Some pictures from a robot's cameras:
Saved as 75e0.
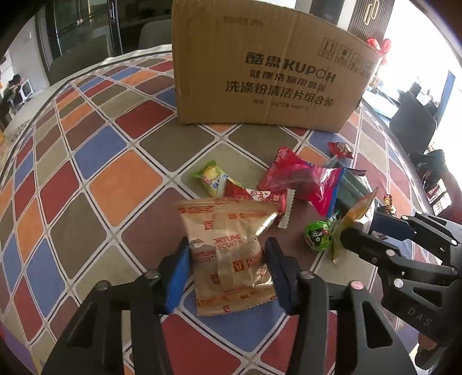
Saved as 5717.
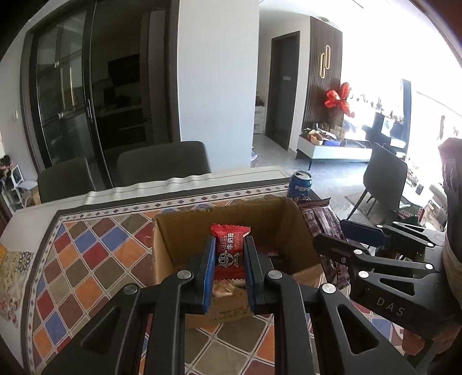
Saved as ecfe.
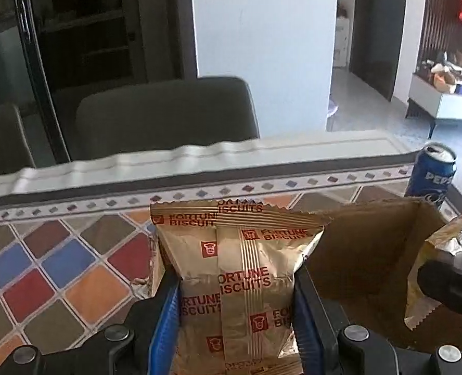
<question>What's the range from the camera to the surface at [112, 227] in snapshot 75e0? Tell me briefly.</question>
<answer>Looks like 13.2 centimeters.</answer>
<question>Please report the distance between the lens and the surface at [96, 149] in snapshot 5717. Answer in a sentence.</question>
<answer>Its depth is about 116.6 centimeters.</answer>
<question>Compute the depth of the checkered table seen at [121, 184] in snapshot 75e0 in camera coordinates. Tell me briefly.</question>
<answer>Approximately 15.3 centimeters.</answer>
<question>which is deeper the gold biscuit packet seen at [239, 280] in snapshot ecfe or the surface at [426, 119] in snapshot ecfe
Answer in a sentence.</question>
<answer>The surface at [426, 119] in snapshot ecfe is further away.</answer>
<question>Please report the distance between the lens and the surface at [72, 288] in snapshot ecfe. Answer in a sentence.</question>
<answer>That's 35.8 centimeters.</answer>
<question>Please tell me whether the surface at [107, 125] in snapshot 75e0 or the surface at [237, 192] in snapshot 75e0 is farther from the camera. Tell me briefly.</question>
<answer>The surface at [107, 125] in snapshot 75e0, by depth.</answer>
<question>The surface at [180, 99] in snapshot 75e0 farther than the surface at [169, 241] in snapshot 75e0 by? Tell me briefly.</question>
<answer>Estimated 2.7 centimeters.</answer>
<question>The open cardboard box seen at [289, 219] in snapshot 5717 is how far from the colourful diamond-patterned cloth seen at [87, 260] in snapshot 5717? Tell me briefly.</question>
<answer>Straight line: 48.5 centimeters.</answer>
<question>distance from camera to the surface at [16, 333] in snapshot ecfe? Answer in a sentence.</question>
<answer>I'd estimate 29.7 centimeters.</answer>
